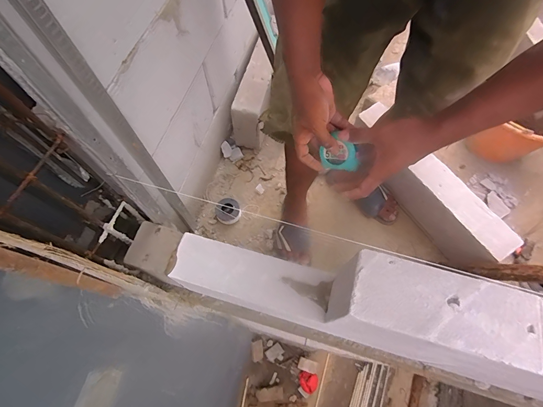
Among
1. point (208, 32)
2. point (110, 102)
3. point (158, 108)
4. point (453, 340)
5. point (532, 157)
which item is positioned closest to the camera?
point (453, 340)

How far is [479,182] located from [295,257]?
80.7 centimetres

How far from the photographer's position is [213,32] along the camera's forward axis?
0.85 meters

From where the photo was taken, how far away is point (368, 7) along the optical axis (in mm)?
469

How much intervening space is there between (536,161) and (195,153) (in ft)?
4.43

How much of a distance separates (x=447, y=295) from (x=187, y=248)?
1.597 feet

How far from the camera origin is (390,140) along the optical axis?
17.18 inches

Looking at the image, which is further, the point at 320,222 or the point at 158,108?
the point at 320,222

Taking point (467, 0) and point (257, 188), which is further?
point (257, 188)

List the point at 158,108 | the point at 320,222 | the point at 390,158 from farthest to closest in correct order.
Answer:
the point at 320,222, the point at 158,108, the point at 390,158

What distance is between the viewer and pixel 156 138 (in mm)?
698

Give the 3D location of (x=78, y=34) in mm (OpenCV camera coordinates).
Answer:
(-281, -246, 431)

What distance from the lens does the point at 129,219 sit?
2.649 feet

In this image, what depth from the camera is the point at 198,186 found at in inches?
40.89

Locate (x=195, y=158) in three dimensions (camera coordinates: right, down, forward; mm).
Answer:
(-246, -146, 958)

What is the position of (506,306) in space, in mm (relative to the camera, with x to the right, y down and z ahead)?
(321, 141, 404)

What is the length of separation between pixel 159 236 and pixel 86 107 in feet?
0.97

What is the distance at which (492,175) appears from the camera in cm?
118.9

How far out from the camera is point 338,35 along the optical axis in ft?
1.62

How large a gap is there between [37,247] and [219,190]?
2.604 feet

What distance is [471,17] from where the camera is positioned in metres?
0.47

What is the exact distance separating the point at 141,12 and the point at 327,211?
2.682ft

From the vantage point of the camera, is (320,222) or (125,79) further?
(320,222)
